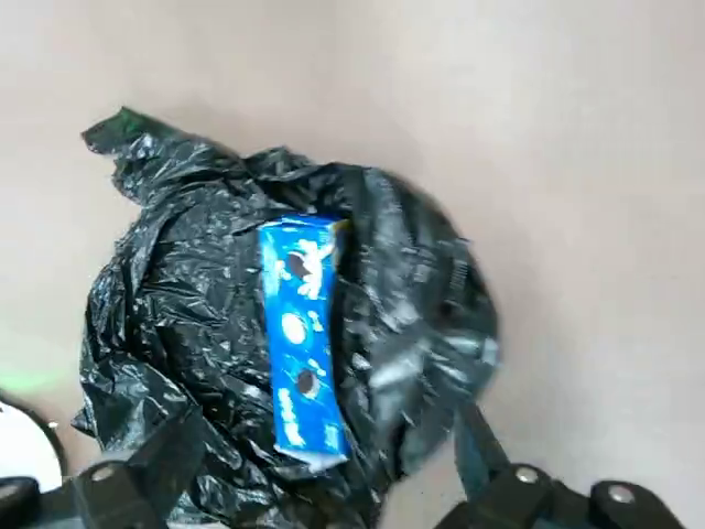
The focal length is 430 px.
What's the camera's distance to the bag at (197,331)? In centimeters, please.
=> 39.6cm
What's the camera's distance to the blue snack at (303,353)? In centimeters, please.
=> 30.4cm
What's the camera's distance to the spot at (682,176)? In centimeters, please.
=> 27.3cm
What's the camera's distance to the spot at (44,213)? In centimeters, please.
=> 43.1cm
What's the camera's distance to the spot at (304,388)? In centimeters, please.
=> 30.9cm
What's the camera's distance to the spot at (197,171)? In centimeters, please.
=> 34.9cm
